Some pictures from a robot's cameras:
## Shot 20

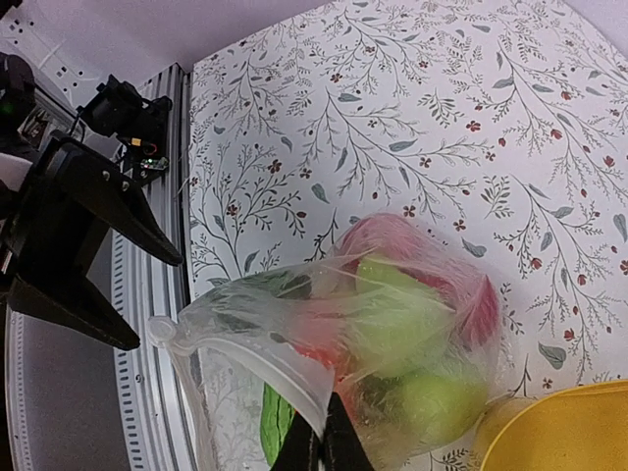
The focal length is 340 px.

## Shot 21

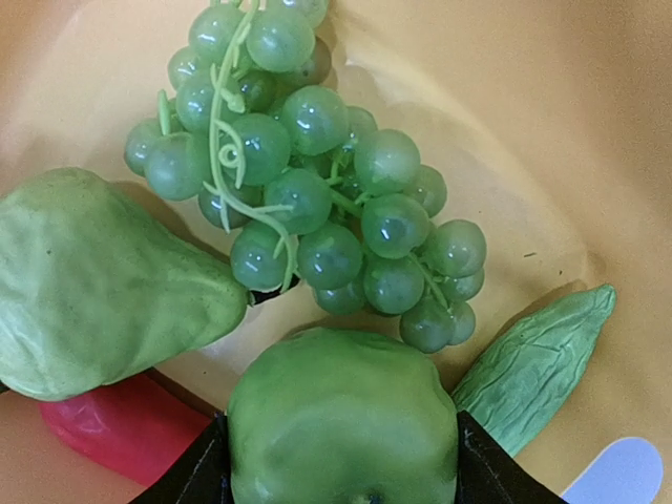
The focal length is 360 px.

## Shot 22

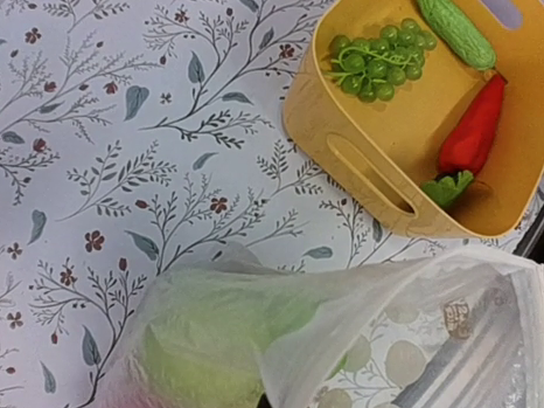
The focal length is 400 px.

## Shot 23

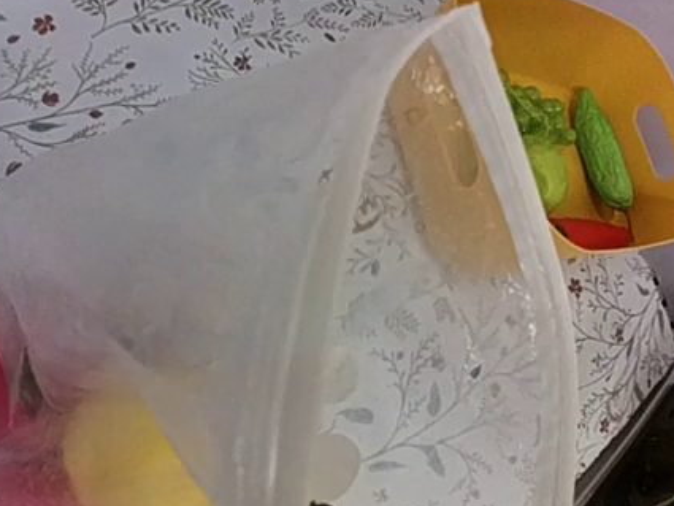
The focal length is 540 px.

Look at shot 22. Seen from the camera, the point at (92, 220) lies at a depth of 29 centimeters.
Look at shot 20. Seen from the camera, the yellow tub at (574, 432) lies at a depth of 20 centimeters.
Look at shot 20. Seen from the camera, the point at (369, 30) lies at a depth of 47 centimeters.
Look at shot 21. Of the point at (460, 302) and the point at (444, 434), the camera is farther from the point at (460, 302).
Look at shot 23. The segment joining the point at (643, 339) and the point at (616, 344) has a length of 5 centimeters.
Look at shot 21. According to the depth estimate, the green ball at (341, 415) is 7 centimeters from the camera.
